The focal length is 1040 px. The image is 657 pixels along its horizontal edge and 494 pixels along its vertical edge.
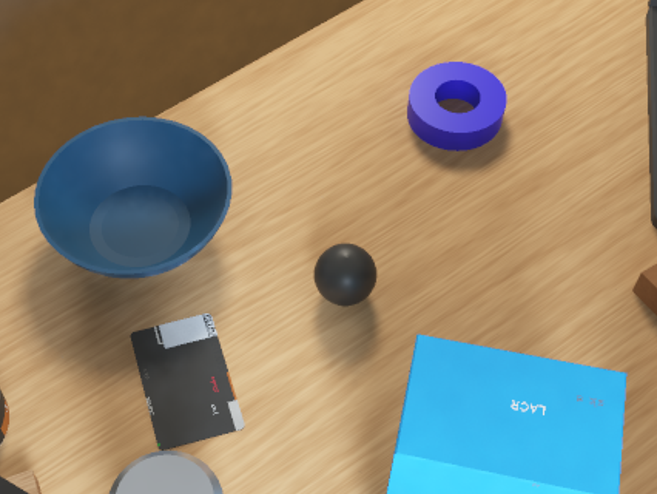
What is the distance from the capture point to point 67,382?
0.634m

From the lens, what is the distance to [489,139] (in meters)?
0.754

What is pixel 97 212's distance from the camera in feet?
2.317

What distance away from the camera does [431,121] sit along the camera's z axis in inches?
29.14

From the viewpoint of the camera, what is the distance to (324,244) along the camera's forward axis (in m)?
0.700

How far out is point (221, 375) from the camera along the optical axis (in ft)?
2.096

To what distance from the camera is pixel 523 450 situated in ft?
1.465

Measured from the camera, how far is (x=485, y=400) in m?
0.460
